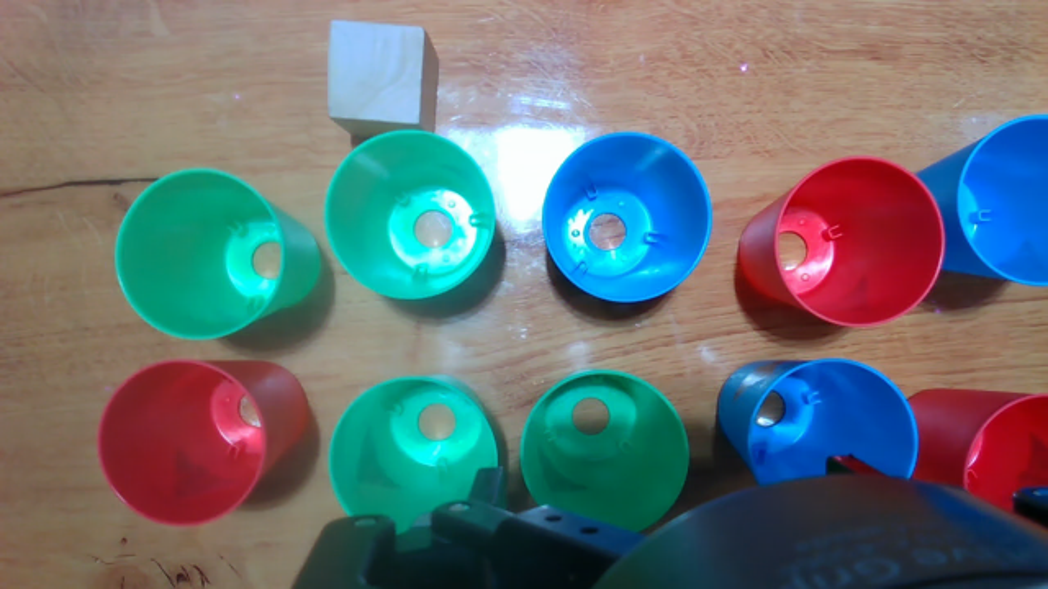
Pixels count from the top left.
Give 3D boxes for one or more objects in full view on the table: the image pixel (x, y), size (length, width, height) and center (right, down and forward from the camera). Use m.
1. red plastic cup: [871, 231]; [0.076, 0.074, 0.090]; [0.152, -0.024, 0.379] m
2. red plastic cup: [182, 442]; [0.074, 0.072, 0.093]; [-0.154, 0.068, 0.385] m
3. green plastic cup: [200, 254]; [0.076, 0.072, 0.089]; [-0.146, -0.019, 0.385] m
4. blue plastic cup: [627, 216]; [0.077, 0.075, 0.085]; [0.049, -0.036, 0.383] m
5. green plastic cup: [410, 215]; [0.078, 0.070, 0.084]; [-0.054, -0.038, 0.386] m

